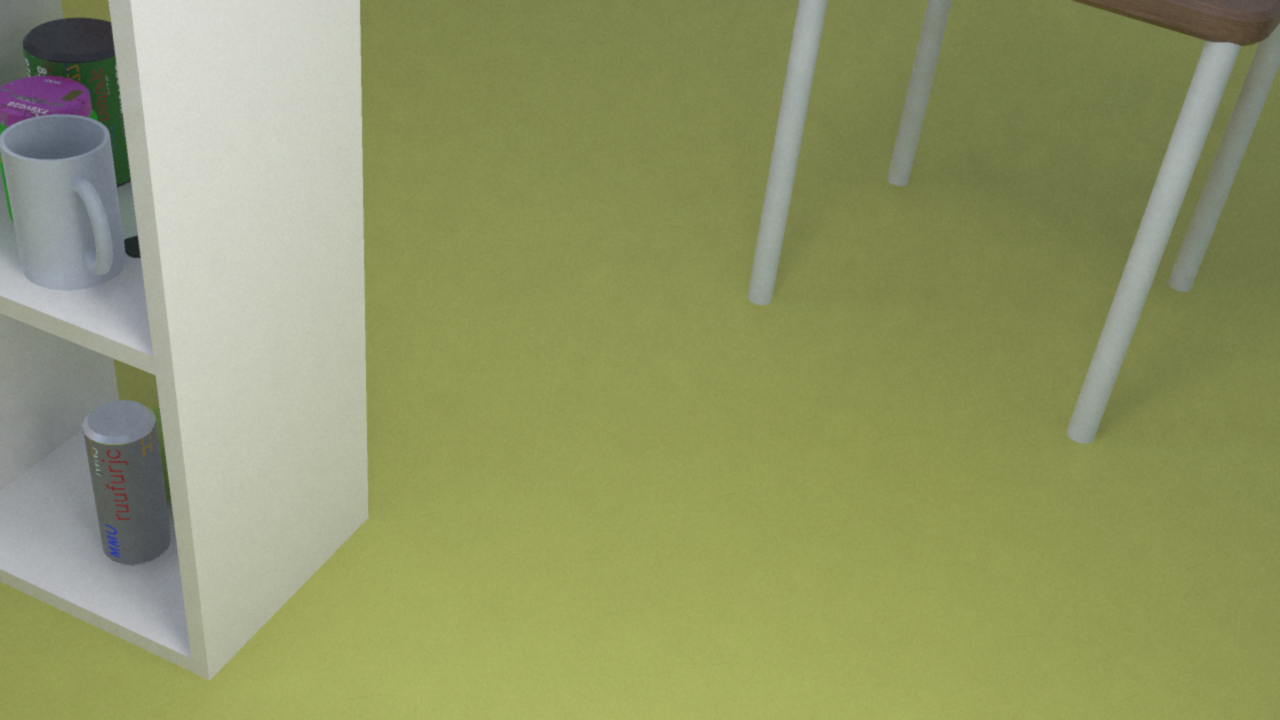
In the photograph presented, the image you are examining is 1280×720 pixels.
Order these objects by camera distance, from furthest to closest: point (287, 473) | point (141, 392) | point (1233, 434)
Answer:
point (1233, 434) > point (141, 392) > point (287, 473)

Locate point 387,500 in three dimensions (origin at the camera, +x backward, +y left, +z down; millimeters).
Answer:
(-1240, 225, 125)

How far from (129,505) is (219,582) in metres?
0.118

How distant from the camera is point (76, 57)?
0.982 metres

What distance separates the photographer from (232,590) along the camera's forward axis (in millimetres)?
1045

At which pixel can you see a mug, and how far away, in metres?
(64, 201), 0.900 metres

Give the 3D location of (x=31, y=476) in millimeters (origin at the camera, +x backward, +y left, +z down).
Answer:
(-1197, 524, 100)

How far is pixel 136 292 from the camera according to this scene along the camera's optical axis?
944 mm

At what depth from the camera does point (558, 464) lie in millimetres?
1305

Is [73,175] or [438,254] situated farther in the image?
[438,254]

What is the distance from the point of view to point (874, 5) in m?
2.370

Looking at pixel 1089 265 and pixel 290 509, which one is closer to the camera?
pixel 290 509

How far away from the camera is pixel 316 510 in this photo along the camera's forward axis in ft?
3.696

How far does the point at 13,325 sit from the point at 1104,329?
98.6 centimetres

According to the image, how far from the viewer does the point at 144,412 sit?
3.522 ft

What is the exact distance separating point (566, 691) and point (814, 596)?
243 mm

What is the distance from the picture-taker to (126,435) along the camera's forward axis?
3.444 feet

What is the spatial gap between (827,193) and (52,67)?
3.440 ft
